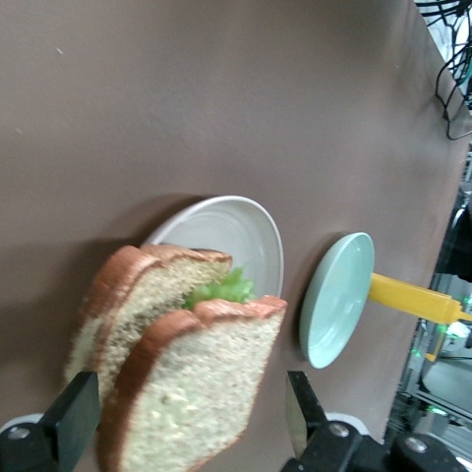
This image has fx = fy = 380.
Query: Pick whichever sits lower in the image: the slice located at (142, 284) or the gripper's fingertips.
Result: The gripper's fingertips are lower in the image.
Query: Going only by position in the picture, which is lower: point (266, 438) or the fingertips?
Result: Point (266, 438) is lower in the picture.
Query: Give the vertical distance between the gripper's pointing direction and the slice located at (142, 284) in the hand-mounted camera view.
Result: Target offset 37mm up.
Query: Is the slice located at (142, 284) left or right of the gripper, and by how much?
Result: Roughly 28mm to the left.
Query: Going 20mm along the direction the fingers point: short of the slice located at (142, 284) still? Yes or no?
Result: yes
